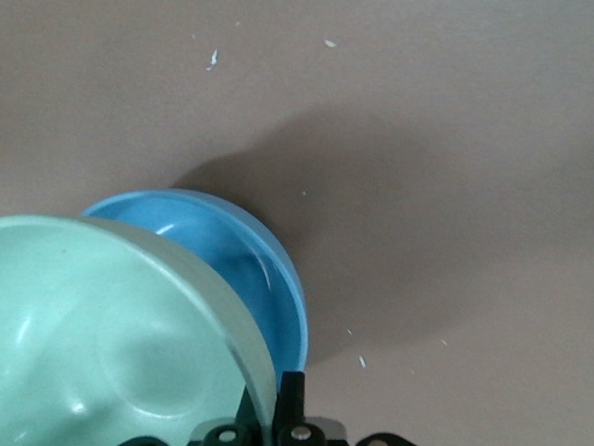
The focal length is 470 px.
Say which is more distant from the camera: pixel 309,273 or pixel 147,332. pixel 309,273
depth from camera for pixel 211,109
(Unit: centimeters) 24.4
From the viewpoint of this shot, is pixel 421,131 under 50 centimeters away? yep
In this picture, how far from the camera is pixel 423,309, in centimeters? 25.4
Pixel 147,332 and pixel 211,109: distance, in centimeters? 11.7
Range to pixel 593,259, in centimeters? 22.6
